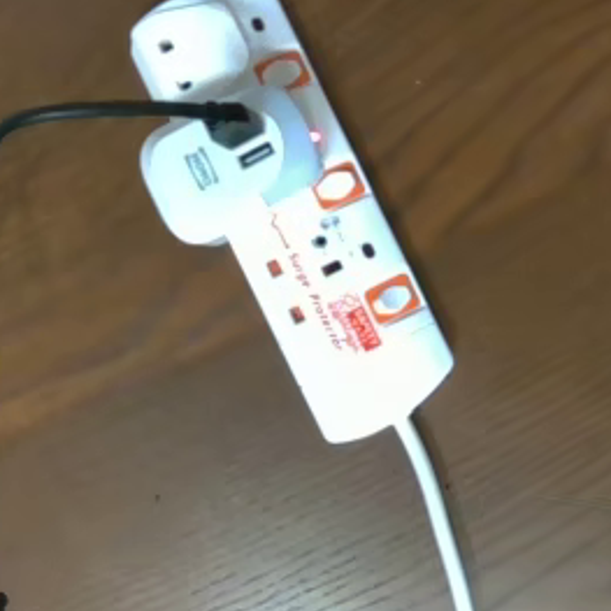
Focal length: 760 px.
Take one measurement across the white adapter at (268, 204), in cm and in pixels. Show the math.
Actual size ≈ 20.2 cm
Endpoints: (167, 4), (382, 429)
Apparent size = √((382 - 167)² + (429 - 4)²) = 476 px
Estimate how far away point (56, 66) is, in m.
0.357
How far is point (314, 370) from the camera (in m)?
0.324
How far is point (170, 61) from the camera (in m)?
0.321
